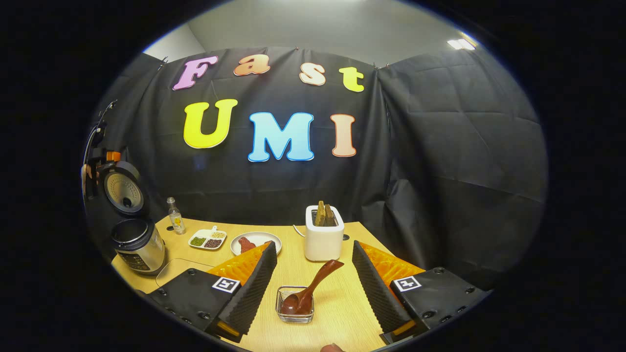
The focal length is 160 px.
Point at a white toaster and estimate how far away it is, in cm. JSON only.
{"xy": [324, 236], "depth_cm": 44.7}
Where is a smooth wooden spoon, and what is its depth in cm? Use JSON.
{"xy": [303, 296], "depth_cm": 22.3}
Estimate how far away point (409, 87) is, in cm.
73.9
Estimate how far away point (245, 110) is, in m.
0.764
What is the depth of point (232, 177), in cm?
79.1
